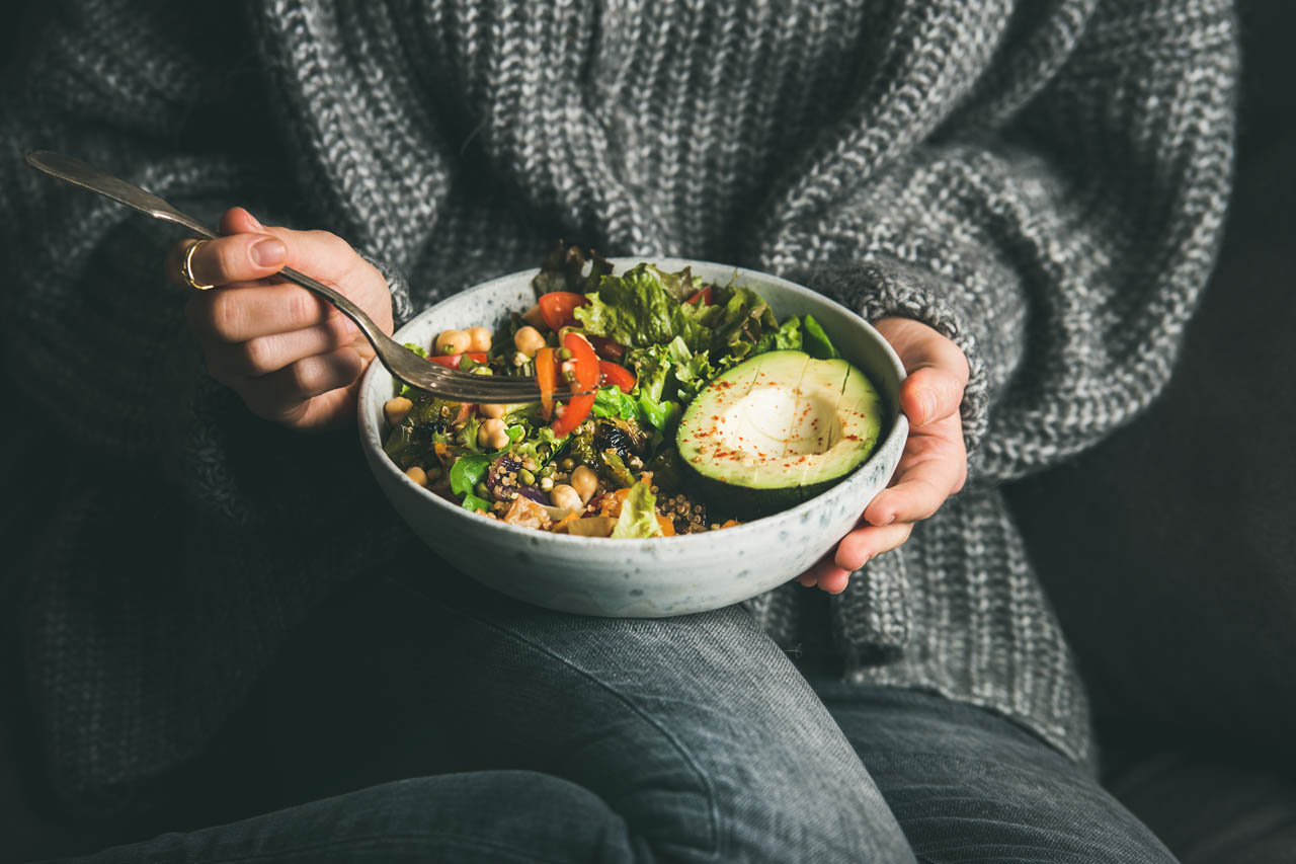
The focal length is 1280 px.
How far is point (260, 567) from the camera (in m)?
0.544
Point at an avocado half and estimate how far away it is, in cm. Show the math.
Location: (777, 433)
Edge pixels: (685, 466), (875, 393)
Size in pixels = sqrt((875 - 685)^2 + (466 - 393)^2) = 204 px
Physical size: about 6.9 cm
Distance from the camera = focal length * physical size / size in pixels = 1280 * 6.9 / 204 = 43.3 cm
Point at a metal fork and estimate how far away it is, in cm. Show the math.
Location: (370, 329)
Edge pixels: (35, 151), (587, 392)
Size in pixels = sqrt((587 - 35)^2 + (392 - 151)^2) = 602 px
Physical size: about 20.7 cm
Distance from the camera = focal length * physical size / size in pixels = 1280 * 20.7 / 602 = 44.0 cm
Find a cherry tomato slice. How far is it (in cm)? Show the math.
Location: (582, 382)
Edge pixels: (570, 430), (584, 337)
Size in pixels = sqrt((584 - 570)^2 + (430 - 337)^2) = 94 px
Physical size: about 3.4 cm
Distance from the camera = focal length * physical size / size in pixels = 1280 * 3.4 / 94 = 46.3 cm
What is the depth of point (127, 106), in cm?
56.8
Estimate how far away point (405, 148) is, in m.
0.570
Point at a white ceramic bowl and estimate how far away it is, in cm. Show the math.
Location: (651, 558)
Edge pixels: (390, 499), (892, 469)
Size in pixels = sqrt((892 - 390)^2 + (499 - 469)^2) = 503 px
Physical size: about 15.8 cm
Distance from the camera = focal length * physical size / size in pixels = 1280 * 15.8 / 503 = 40.2 cm
